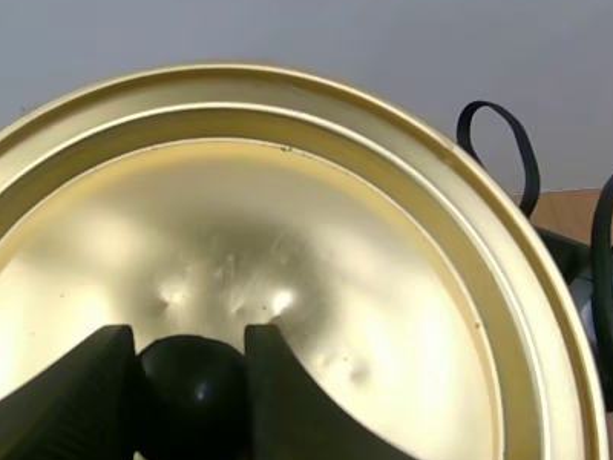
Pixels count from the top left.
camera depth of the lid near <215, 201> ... 5.8 inches
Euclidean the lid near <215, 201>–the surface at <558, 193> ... 19.6 inches
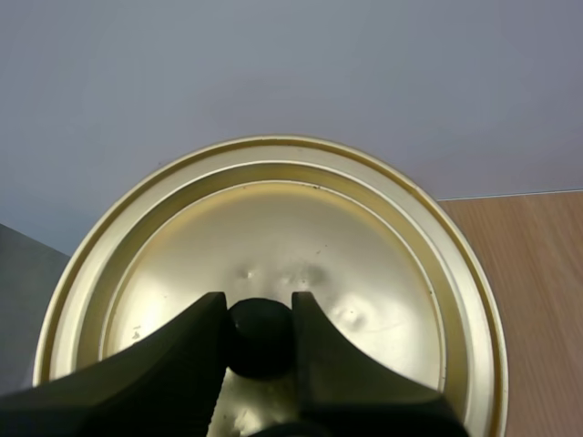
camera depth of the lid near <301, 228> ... 5.9 inches
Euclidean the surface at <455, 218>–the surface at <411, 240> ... 7.5 inches
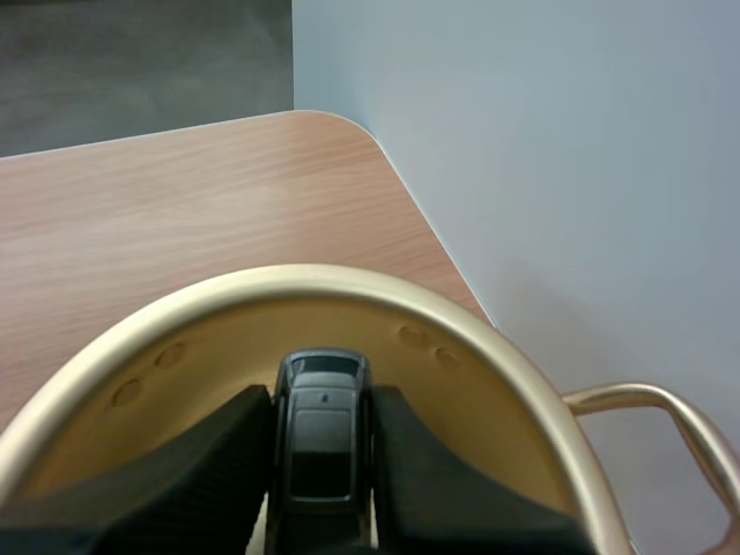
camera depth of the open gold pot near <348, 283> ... 5.4 inches
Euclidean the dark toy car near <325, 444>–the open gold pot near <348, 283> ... 2.0 inches
